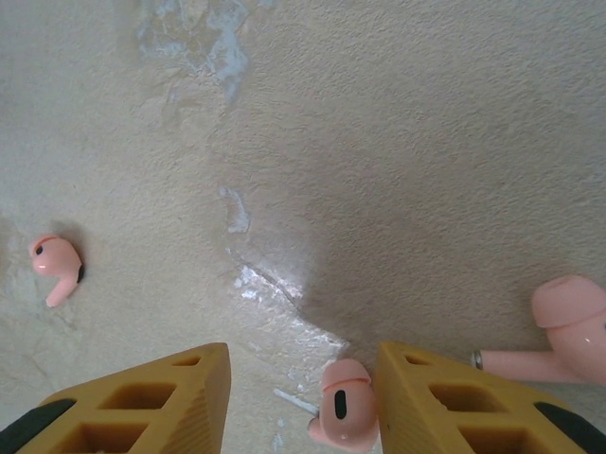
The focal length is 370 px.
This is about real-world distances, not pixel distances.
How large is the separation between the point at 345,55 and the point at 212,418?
0.09m

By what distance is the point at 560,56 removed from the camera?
0.07 meters

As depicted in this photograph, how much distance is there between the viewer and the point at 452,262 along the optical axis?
0.291 ft

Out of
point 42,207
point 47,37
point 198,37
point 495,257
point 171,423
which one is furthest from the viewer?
point 42,207

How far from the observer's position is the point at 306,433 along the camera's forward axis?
118mm

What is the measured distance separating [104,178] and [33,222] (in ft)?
0.17

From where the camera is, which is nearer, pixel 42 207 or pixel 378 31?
pixel 378 31

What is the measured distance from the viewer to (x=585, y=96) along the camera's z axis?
72 millimetres

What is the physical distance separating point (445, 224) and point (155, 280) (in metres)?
0.10

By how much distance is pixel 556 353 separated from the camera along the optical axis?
79mm

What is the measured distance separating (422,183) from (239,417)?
0.329 feet

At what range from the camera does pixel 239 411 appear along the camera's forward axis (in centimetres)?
12.8

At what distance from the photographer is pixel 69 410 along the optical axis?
0.06 metres

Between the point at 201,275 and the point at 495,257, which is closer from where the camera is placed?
the point at 495,257

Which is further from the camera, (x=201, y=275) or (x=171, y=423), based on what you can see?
(x=201, y=275)

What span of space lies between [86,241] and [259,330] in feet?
0.27

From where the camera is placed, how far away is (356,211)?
0.10m

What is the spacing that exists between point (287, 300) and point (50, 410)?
0.206 ft

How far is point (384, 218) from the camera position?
0.09 metres

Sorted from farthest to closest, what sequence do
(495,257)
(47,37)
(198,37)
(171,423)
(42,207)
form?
(42,207) → (47,37) → (198,37) → (495,257) → (171,423)

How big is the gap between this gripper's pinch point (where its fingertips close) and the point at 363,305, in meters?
0.02

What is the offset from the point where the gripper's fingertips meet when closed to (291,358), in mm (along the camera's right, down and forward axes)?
(-4, 7, 21)

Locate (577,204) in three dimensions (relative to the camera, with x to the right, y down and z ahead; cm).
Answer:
(5.7, -0.4, 7.6)

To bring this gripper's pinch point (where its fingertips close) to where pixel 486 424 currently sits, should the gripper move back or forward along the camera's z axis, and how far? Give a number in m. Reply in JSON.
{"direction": "back", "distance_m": 0.035}

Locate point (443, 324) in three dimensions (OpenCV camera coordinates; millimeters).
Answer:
(36, 25, 93)

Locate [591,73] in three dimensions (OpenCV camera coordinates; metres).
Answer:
(0.056, -0.029, 0.071)

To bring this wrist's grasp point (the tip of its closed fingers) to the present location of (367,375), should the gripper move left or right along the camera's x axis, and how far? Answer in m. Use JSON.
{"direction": "right", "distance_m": 0.018}
